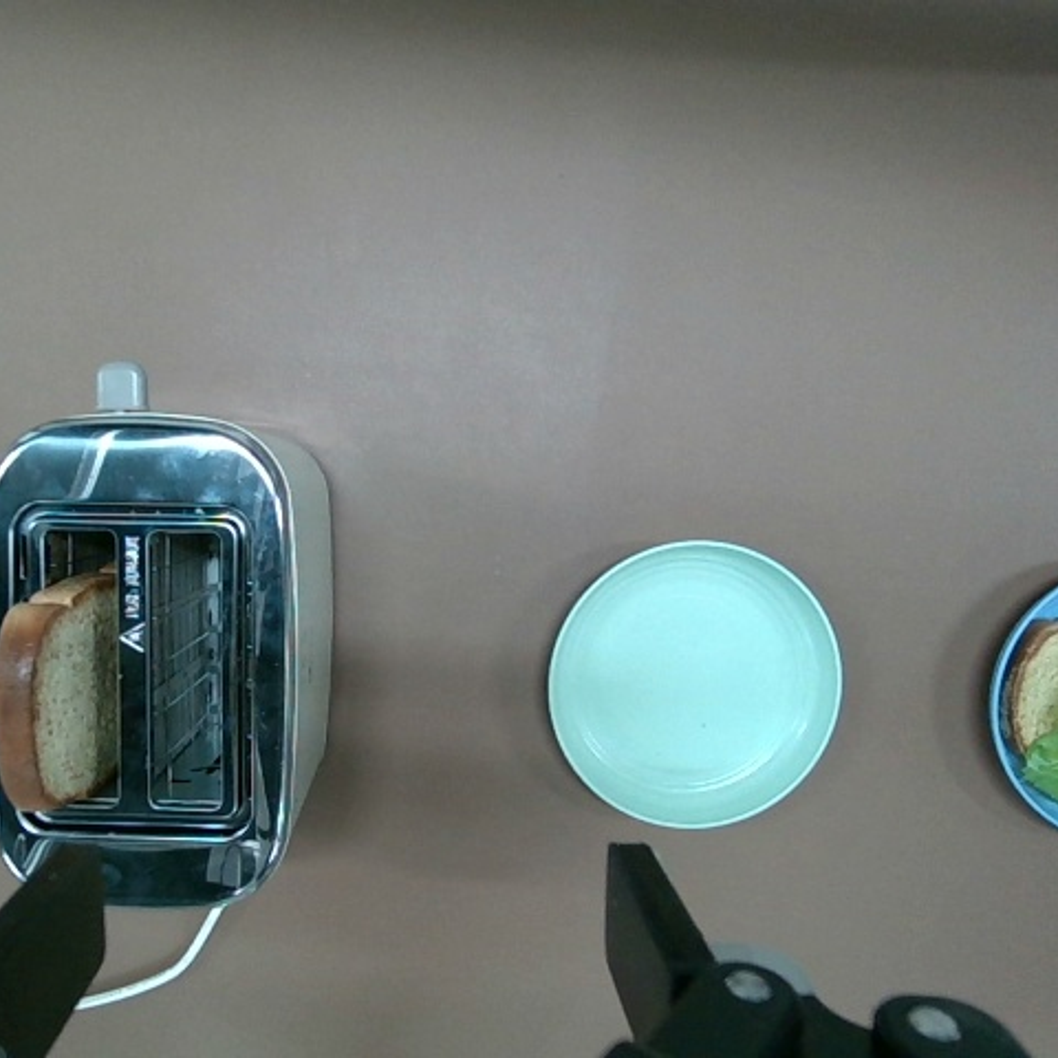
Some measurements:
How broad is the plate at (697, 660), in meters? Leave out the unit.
0.197
